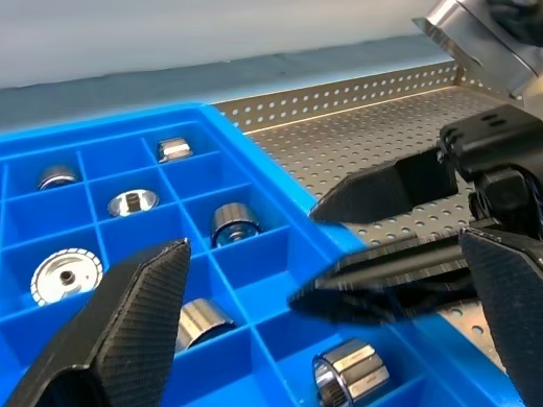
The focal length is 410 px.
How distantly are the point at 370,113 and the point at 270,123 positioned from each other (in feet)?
0.49

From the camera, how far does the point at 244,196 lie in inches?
11.01

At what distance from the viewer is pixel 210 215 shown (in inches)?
10.61

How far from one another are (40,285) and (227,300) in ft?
0.33

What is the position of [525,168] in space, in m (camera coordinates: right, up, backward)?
(0.087, 0.012, -0.136)

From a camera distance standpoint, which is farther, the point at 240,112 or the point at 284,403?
the point at 240,112

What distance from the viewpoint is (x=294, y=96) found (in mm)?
558

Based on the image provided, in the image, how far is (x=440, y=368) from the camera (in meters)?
0.15

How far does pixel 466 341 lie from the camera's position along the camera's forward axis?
154 millimetres

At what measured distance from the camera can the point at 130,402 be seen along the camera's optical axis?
0.07m

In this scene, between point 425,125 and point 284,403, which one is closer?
point 284,403

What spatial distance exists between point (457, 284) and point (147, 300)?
3.85 inches

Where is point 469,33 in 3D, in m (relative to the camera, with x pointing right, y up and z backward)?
(0.066, 0.057, -0.132)

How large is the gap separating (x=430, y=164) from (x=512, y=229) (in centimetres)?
4.9

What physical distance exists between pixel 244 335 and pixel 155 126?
0.20 meters

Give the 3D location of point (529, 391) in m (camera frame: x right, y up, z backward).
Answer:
(0.048, -0.035, -0.075)

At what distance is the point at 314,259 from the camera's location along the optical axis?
0.723 ft

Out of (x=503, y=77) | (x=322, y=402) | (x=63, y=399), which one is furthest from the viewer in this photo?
(x=322, y=402)

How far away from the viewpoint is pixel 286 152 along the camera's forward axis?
1.614 feet

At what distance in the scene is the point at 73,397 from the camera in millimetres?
62

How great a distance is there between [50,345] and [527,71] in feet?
0.51

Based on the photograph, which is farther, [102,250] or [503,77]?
[102,250]

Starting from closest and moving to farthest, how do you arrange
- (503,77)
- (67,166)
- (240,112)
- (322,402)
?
1. (503,77)
2. (322,402)
3. (67,166)
4. (240,112)
